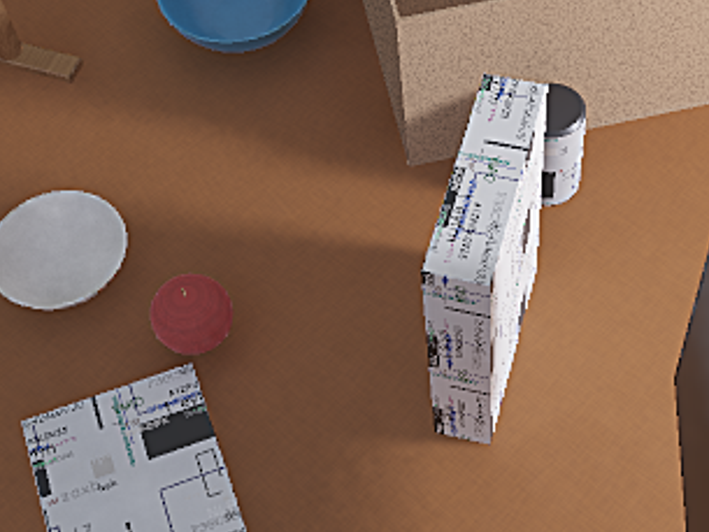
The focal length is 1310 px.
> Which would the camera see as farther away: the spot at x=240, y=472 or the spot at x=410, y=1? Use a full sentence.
Comparing the spot at x=410, y=1 and the spot at x=240, y=472, the more distant object is the spot at x=410, y=1.
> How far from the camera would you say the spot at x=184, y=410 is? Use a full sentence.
The spot at x=184, y=410 sits 122.2 cm from the camera.
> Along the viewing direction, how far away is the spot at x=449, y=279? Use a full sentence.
The spot at x=449, y=279 appears at a camera distance of 95.8 cm.
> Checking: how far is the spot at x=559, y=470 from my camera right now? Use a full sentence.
The spot at x=559, y=470 has a depth from the camera of 117.1 cm.
